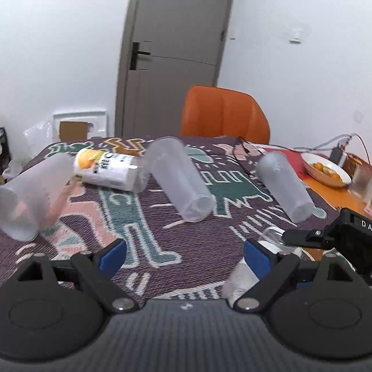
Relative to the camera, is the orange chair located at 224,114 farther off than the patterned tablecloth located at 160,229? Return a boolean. true
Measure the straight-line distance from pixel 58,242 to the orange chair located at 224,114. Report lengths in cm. 89 centimetres
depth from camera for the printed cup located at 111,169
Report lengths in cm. 33 centimetres
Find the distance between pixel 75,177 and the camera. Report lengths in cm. 36 centimetres
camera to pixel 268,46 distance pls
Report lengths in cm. 114 centimetres
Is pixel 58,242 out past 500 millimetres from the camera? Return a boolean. false
